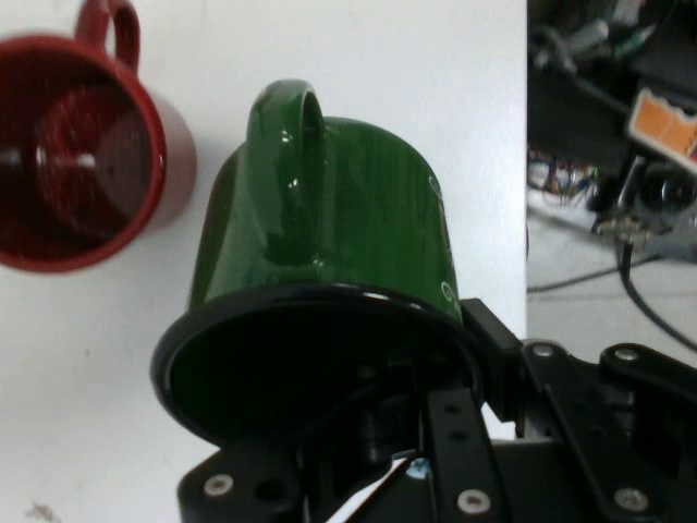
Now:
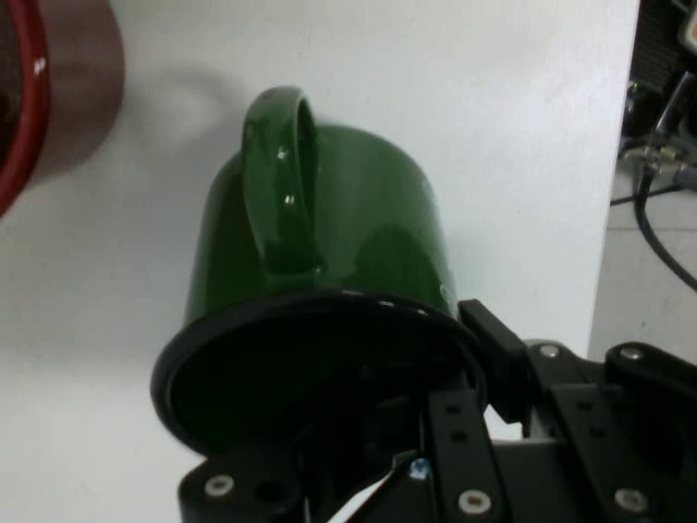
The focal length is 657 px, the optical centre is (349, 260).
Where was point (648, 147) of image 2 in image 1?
[614, 220]
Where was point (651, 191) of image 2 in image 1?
[633, 261]
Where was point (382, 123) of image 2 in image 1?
hidden
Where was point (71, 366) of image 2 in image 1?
hidden
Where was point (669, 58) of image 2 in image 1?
[619, 147]
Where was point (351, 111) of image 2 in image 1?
hidden
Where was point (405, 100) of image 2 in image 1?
hidden
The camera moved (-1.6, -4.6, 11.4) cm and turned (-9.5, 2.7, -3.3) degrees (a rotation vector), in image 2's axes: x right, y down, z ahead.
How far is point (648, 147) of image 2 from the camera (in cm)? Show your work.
Match in image 1: (614, 220)
Lens distortion: small
Without the rotation = (614, 220) rotated by (9.5, -2.7, 3.3) degrees = (589, 125)
Parallax in x = 589 − 648 = -59 px
Pixels from centre = 589 − 349 = 240 px
Depth = (focal length × move right − pixels from centre × move ahead) / parallax = (657 × (-1.6) − 240 × 11.4) / (-59) = (-1051.2 − 2736) / (-59) = -3787.2 / (-59) = 64.2 cm
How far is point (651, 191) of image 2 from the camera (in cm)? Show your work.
Match in image 1: (633, 261)
Lens distortion: small
Without the rotation = (633, 261) rotated by (9.5, -2.7, 3.3) degrees = (603, 168)
Parallax in x = 603 − 651 = -48 px
Pixels from centre = 603 − 349 = 254 px
Depth = (focal length × move right − pixels from centre × move ahead) / parallax = (657 × (-1.6) − 254 × 11.4) / (-48) = (-1051.2 − 2895.6) / (-48) = -3946.8 / (-48) = 82.2 cm
